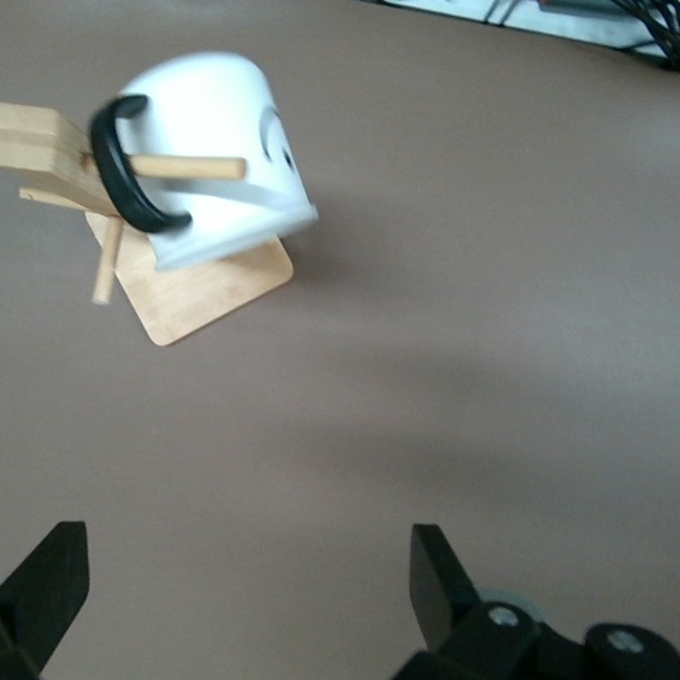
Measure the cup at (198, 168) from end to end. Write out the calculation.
Physical span ≈ 9.1 cm
Edge pixels: (159, 65), (231, 253)
Span in the image = √((231 - 159)² + (253 - 65)²) = 201 px
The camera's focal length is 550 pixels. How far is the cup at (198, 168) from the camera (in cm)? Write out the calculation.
Depth = focal length × physical span / span in the image = 550 × 9.1 / 201 = 24.9 cm
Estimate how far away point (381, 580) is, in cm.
57.1
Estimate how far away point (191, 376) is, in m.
0.565
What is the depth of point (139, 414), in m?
0.569
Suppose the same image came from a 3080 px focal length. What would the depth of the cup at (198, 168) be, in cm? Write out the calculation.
Depth = focal length × physical span / span in the image = 3080 × 9.1 / 201 = 139.4 cm
